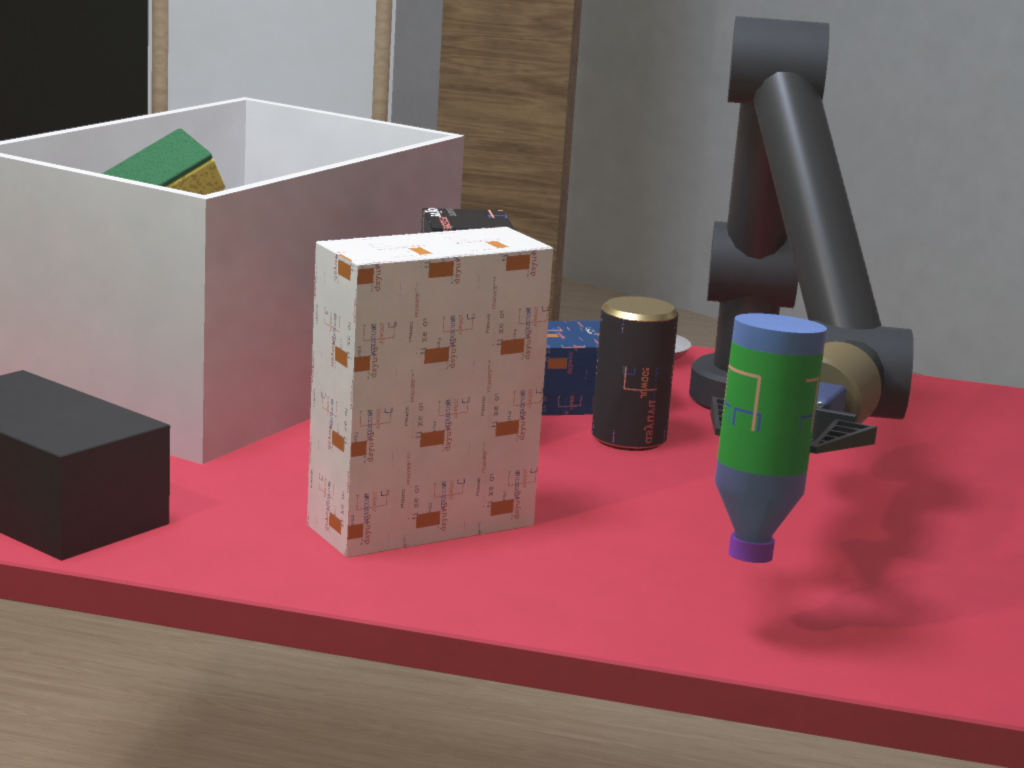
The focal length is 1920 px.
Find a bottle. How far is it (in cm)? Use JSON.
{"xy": [767, 426], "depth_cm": 124.4}
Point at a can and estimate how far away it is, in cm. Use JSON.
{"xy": [634, 373], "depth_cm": 162.3}
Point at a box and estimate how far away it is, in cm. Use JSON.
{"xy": [77, 468], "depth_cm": 134.6}
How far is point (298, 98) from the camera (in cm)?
333.1
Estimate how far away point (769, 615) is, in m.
1.343
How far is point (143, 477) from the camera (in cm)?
139.9
